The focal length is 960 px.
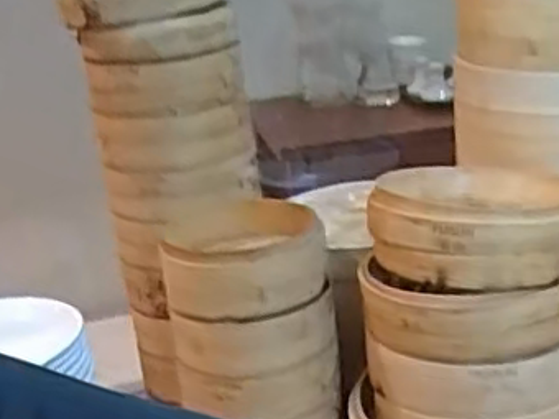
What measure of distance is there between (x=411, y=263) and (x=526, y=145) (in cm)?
20.6

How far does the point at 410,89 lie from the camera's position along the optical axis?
6.991ft

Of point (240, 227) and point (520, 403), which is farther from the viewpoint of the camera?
point (240, 227)

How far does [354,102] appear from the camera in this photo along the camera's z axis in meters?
2.21

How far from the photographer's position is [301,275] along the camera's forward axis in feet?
2.73

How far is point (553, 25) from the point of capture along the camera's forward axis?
0.86 meters

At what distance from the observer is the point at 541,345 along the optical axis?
759 millimetres

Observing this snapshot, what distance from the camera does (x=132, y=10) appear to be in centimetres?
88.3

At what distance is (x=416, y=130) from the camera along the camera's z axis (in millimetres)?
1851

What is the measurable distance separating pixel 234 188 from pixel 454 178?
0.708ft

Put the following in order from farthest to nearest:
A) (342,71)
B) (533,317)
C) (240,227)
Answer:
(342,71)
(240,227)
(533,317)

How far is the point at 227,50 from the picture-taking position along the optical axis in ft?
2.92

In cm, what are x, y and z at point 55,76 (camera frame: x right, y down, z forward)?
(-21.8, -13.1, 97.2)

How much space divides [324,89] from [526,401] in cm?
160.3

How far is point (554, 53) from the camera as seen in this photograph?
2.866 ft

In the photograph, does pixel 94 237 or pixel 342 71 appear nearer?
pixel 94 237

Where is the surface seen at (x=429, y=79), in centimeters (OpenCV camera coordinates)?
(32.5, -28.1, 206.5)

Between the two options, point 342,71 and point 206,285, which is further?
point 342,71

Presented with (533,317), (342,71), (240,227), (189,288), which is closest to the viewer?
(533,317)

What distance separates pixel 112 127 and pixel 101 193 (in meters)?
0.08

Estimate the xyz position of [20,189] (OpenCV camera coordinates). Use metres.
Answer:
(-0.272, -0.021, 1.050)

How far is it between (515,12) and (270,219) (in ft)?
1.00

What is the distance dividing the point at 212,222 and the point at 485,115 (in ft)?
0.93
